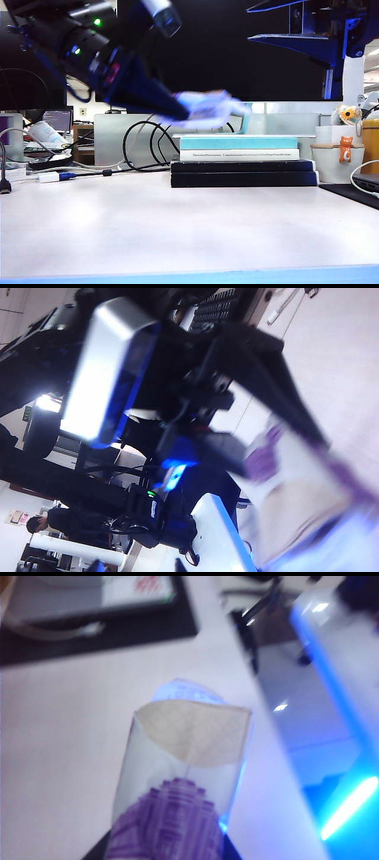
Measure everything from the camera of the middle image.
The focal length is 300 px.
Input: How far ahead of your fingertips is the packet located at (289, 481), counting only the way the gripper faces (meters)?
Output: 0.047 m
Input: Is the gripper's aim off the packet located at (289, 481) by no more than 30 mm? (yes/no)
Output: no
